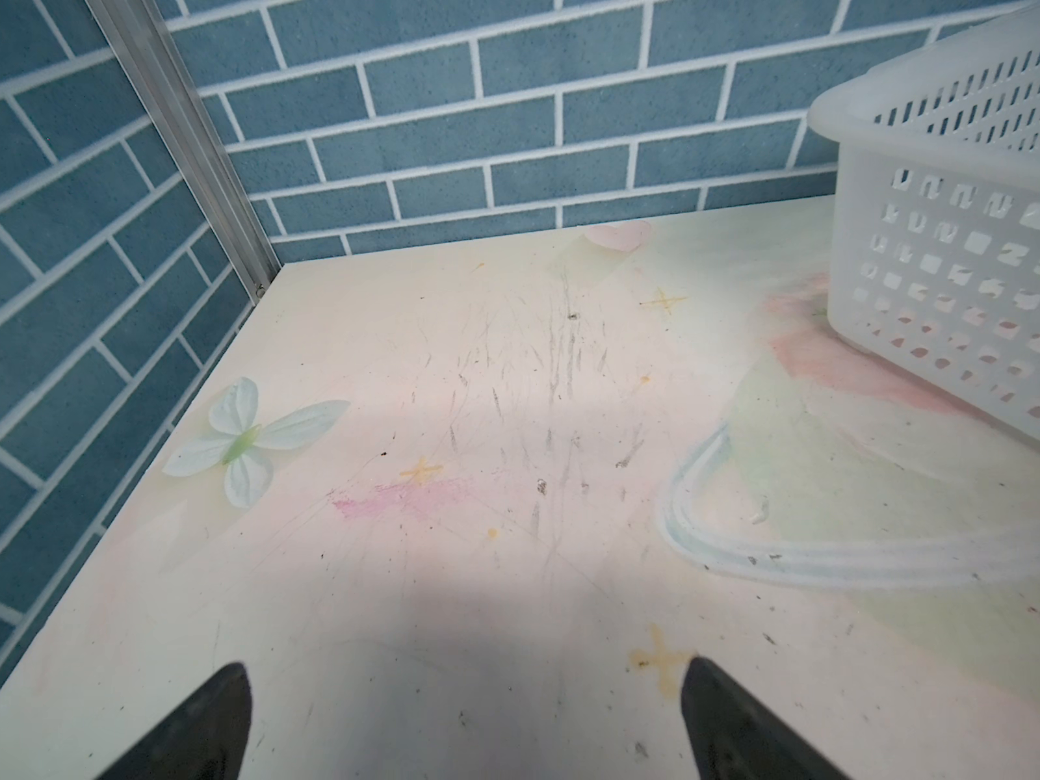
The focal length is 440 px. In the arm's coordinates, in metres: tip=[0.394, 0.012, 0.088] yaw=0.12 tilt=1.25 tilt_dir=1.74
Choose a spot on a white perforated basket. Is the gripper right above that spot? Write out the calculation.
White perforated basket: at (970, 269)
Going straight down, the gripper lands at: (499, 746)
Offset right in the picture ≈ 0.203 m
Offset up in the picture ≈ 0.132 m
Picture right, in the arm's axes = (cos(yaw), sin(yaw)) = (cos(0.12), sin(0.12)) = (0.993, 0.120)
Picture up, in the arm's axes = (-sin(yaw), cos(yaw)) = (-0.120, 0.993)
Move = offset right × picture right + offset up × picture up = 0.203 × (0.993, 0.120) + 0.132 × (-0.120, 0.993) = (0.186, 0.155) m
Goal = tip + move = (0.394, 0.012) + (0.186, 0.155) = (0.580, 0.167) m
Distance to move = √(0.186² + 0.155²) = 0.242 m
Lined up (within 0.02 m)? 0.242 ≥ 0.02, so no
